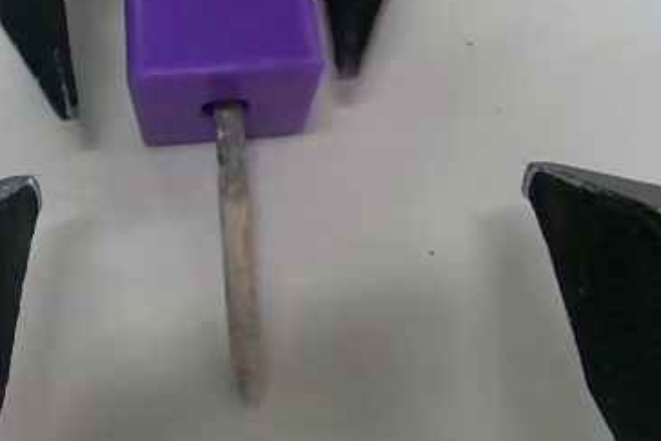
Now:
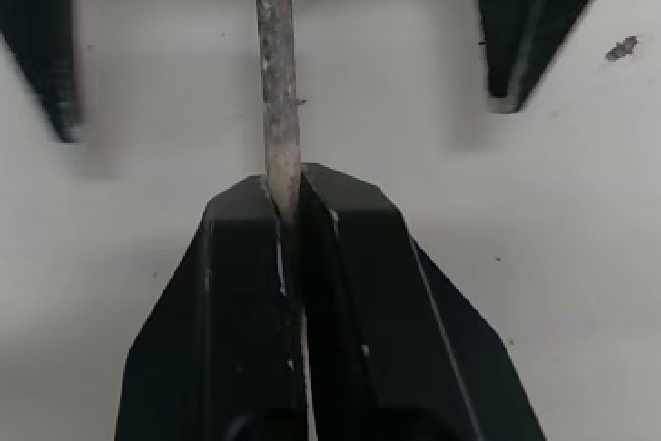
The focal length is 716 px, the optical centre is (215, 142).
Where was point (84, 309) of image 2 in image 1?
[131, 134]
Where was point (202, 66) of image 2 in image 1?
out of view
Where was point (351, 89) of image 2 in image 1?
out of view
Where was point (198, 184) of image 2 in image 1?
hidden
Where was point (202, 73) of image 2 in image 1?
out of view
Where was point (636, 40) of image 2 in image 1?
out of view
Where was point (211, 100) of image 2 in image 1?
out of view
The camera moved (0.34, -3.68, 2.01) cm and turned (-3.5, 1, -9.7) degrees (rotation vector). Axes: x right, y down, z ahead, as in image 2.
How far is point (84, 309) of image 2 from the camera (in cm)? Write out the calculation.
Same point in image 1: (131, 134)
Lens distortion: small
Without the rotation = (131, 134) rotated by (3.5, -1, 9.7) degrees = (124, 75)
Parallax in y = 75 − 309 = -234 px
Pixels from centre = 75 − 142 = -67 px
Depth = (focal length × move down − pixels from centre × move ahead) / parallax = (716 × (-3.68) − (-67) × 2.01) / (-234) = (-2634.88 − (-134.67)) / (-234) = -2500.21 / (-234) = 10.7 cm
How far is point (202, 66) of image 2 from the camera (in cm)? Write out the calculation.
Same point in image 1: out of view, so can't triangulate
Estimated depth ≈ 11.7 cm
